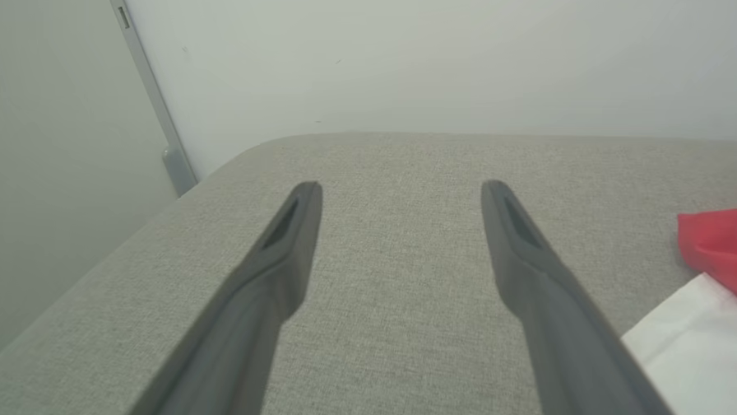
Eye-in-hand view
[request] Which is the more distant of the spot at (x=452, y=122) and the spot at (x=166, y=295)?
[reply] the spot at (x=452, y=122)
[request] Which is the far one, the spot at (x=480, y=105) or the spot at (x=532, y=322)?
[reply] the spot at (x=480, y=105)
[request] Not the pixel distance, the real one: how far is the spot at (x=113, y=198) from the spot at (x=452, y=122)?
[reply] 64.0 centimeters
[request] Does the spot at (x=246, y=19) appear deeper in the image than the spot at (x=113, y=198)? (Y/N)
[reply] N
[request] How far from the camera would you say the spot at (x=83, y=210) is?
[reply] 74.6 centimeters
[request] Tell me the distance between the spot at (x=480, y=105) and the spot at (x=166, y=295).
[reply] 51.1 centimeters
